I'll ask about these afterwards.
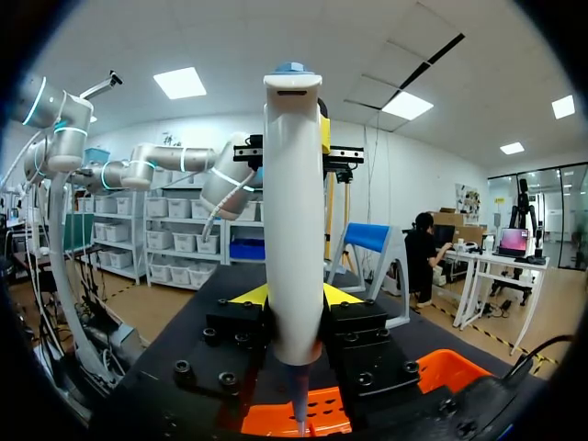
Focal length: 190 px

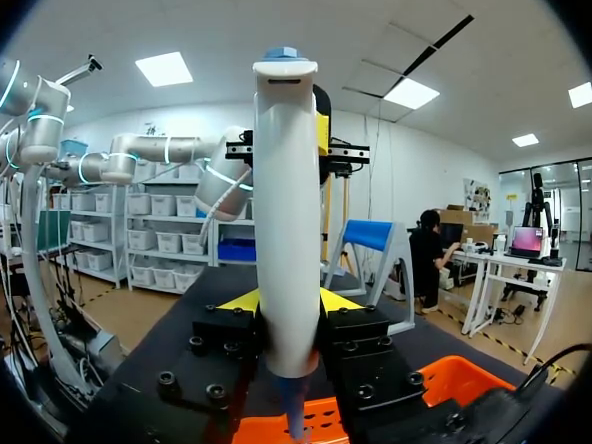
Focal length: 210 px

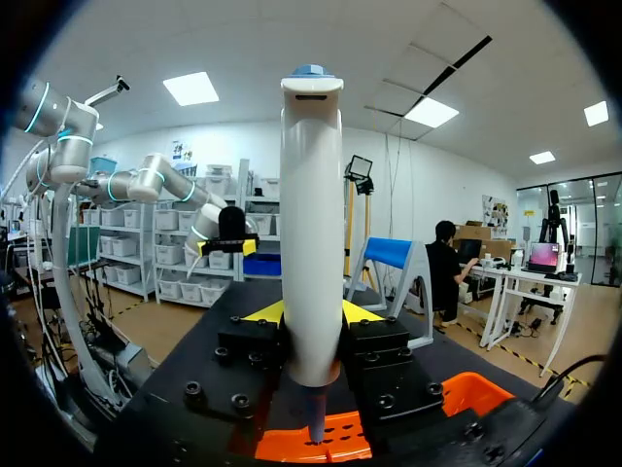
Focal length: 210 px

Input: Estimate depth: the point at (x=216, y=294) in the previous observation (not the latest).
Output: Approximately 2.1 ft.
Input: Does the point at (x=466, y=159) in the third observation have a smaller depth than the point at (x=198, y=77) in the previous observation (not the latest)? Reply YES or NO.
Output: NO.
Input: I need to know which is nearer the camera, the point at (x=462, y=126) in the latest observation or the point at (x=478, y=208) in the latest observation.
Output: The point at (x=462, y=126) in the latest observation.
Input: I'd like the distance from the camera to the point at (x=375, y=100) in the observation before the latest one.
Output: Approximately 7.9 ft.
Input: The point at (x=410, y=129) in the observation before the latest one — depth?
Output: Approximately 10.0 ft.
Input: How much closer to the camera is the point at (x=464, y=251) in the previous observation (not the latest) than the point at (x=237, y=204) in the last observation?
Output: 2.2 ft.
